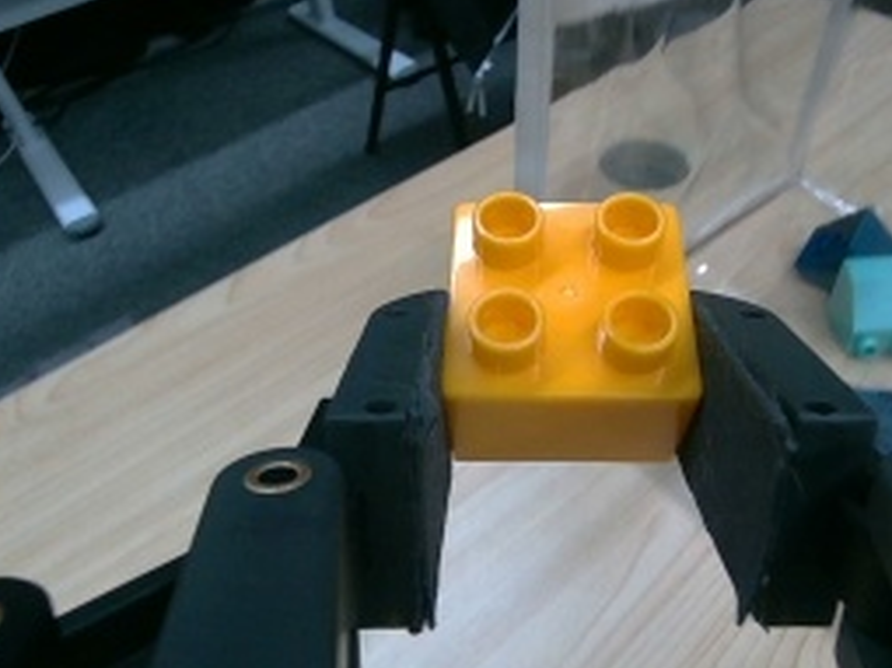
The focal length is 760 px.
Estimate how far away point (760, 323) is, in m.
0.10
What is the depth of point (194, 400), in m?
0.34
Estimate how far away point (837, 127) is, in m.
0.46
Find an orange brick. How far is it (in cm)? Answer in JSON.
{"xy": [568, 334], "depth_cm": 10.4}
